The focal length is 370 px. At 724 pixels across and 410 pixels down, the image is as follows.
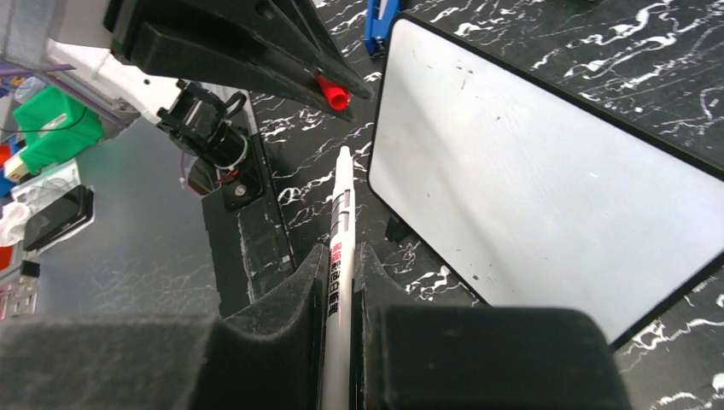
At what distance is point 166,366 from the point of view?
31mm

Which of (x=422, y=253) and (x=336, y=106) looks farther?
(x=422, y=253)

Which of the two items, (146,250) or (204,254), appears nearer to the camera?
(204,254)

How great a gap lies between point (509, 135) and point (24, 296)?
846 millimetres

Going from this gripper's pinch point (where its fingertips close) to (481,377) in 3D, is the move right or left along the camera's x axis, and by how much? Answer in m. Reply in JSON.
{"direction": "right", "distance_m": 0.018}

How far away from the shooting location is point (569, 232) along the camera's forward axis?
10.06 inches

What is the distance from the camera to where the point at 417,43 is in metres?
0.320

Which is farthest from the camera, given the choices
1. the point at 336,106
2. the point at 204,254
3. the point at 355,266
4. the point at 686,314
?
the point at 204,254

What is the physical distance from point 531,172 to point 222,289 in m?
0.424

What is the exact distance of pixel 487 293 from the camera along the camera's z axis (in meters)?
0.349

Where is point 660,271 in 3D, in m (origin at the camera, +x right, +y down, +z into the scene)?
(0.176, 0.037, 0.216)

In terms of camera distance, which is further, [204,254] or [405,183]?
[204,254]

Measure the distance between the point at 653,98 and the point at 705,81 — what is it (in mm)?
50

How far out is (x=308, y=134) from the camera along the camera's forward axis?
1.880 ft

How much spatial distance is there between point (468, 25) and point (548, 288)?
424 millimetres

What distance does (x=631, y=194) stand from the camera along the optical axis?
217 millimetres

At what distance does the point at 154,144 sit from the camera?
2.331 ft

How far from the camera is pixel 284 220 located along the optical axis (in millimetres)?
523

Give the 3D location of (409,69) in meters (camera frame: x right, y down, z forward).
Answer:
(0.043, -0.127, 0.338)

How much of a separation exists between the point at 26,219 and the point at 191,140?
53.0 cm

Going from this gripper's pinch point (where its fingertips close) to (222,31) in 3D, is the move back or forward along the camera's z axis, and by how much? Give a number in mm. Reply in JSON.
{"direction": "forward", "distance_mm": 32}

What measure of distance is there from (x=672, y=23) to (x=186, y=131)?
1.999 feet

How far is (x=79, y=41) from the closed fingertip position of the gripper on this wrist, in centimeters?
14.5

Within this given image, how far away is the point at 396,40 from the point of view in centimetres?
33.7

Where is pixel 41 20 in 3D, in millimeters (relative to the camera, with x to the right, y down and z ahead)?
(-110, -64, 126)

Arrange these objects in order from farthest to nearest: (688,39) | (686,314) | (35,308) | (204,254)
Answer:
1. (35,308)
2. (204,254)
3. (688,39)
4. (686,314)

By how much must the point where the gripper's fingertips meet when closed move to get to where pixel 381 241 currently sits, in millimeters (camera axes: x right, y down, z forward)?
(31, 22, 307)
